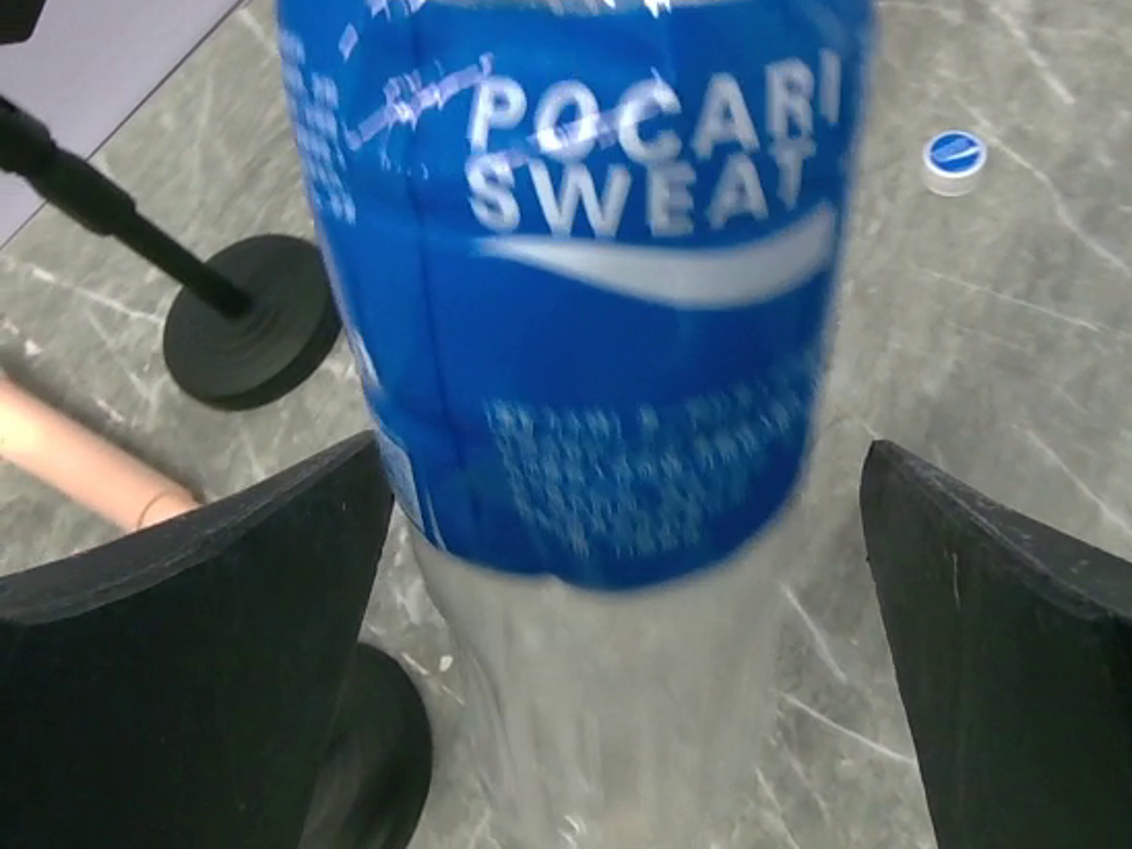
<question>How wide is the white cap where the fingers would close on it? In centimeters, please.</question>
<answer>2.9 cm.</answer>
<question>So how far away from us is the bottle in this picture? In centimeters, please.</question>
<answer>6.4 cm.</answer>
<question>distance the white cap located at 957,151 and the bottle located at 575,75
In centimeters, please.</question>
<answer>38.8 cm.</answer>
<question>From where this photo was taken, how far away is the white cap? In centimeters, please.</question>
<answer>40.9 cm.</answer>
